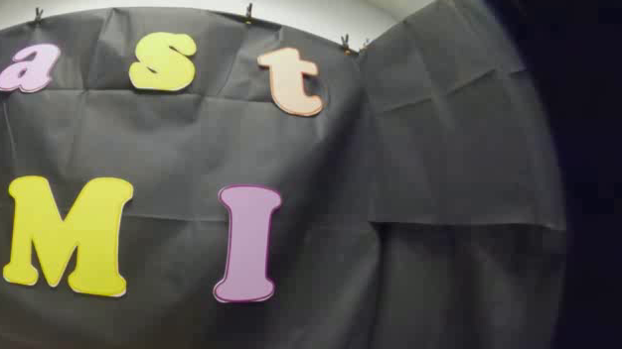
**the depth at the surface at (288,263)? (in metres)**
around 0.800 m

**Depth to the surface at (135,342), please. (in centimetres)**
around 54.0 cm

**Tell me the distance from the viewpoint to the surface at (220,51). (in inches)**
around 37.1 in

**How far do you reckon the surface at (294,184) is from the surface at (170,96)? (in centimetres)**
around 44.4 cm

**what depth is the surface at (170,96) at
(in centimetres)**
around 80.0 cm

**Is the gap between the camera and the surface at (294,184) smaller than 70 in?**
yes

